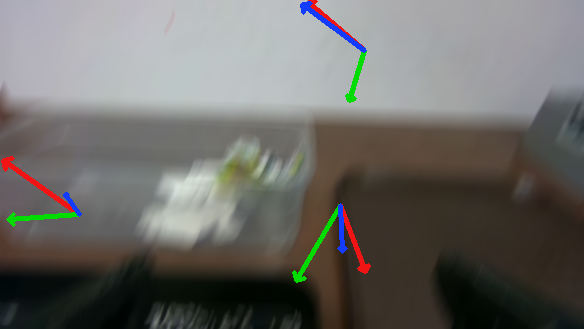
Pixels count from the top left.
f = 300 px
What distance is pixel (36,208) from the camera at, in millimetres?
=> 277 millimeters
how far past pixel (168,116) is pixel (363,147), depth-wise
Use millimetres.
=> 160 millimeters
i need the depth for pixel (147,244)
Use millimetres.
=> 304 millimeters
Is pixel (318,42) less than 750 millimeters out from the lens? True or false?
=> true
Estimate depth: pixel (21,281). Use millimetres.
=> 234 millimeters
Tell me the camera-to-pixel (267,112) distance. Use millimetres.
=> 608 millimeters
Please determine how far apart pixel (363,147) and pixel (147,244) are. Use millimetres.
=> 358 millimeters
